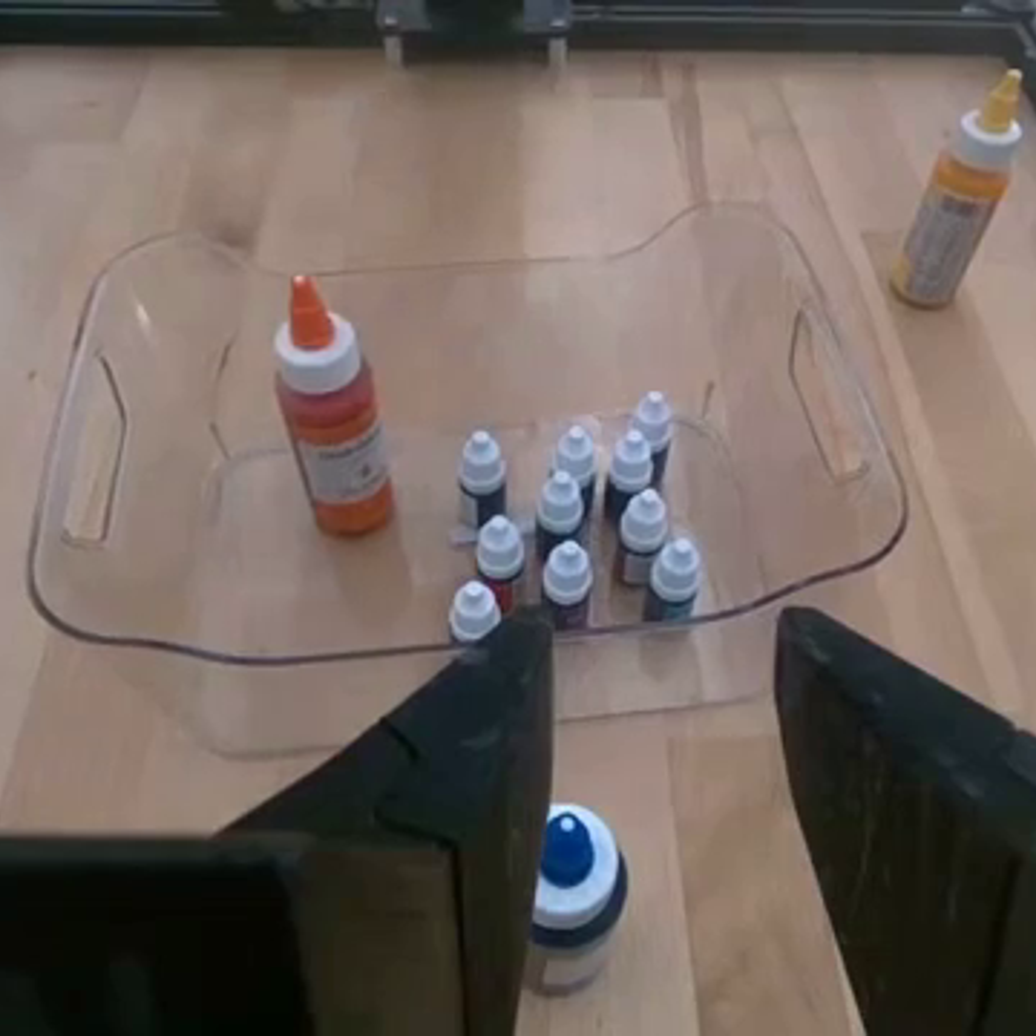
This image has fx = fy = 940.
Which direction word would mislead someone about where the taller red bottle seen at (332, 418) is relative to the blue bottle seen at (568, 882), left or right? Right.
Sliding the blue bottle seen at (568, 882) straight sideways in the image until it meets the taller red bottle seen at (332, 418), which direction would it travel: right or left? Left.
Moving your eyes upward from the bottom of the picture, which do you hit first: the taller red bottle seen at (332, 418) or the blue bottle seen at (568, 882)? The blue bottle.
